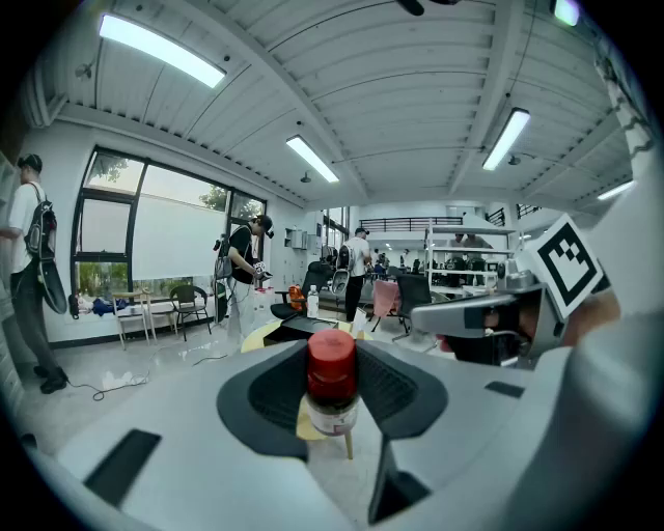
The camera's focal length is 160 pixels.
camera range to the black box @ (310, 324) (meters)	0.72
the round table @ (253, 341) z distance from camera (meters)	0.62
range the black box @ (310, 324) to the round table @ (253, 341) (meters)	0.27
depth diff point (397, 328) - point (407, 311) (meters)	0.61
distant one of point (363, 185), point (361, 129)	point (363, 185)
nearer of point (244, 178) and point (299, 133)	point (299, 133)
